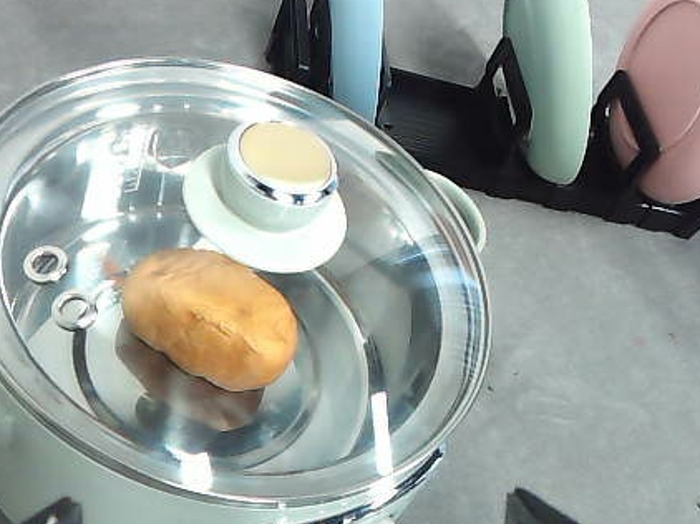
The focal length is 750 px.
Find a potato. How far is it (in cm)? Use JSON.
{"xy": [201, 307], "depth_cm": 36.4}
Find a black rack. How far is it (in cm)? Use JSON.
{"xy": [466, 133], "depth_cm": 67.5}
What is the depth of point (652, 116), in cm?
64.0
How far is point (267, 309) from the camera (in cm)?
37.5
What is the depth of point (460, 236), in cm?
39.2
